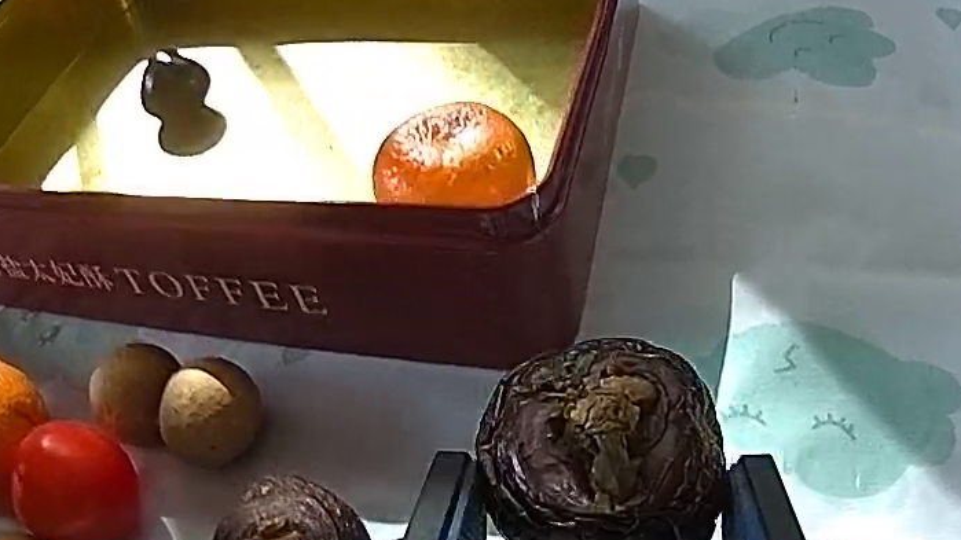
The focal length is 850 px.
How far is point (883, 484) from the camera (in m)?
0.173
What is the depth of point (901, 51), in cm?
28.1
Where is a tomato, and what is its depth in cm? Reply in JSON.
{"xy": [76, 485], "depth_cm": 15.2}
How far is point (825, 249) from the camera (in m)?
0.219
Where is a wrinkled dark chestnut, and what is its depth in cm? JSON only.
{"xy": [604, 436], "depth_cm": 10.7}
